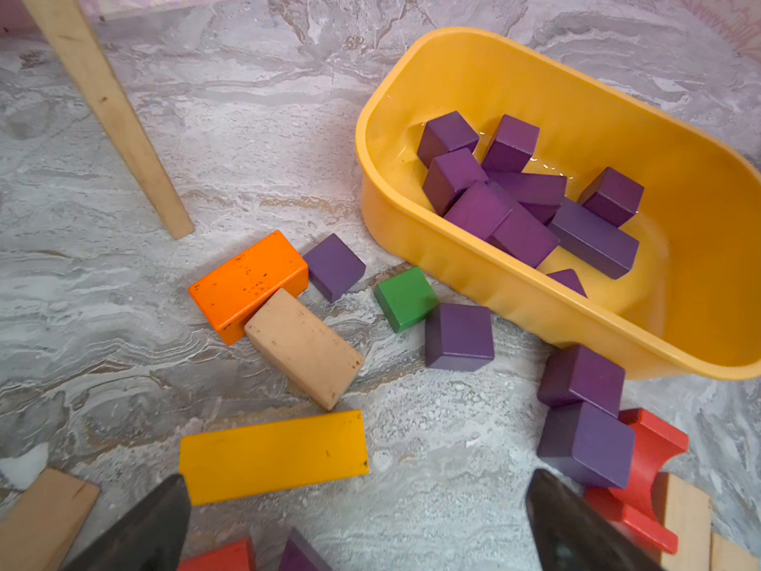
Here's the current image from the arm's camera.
Prompt: Suppose a grasp at the current spot misses the purple cube at (x=457, y=324). Seen from the camera, which side of the purple cube at (x=457, y=324) did the empty grasp land on, right or left?
Response: Left.

Prompt: A point one quarter of the way from the red block at (x=624, y=507) toward the green block at (x=406, y=296) lies on which side of the red block at (x=624, y=507), left or right?
Response: Left.

Prompt: Reading the image from right to left, which do you come to first, the green block at (x=406, y=296) or the red block at (x=624, y=507)?
Response: The red block.

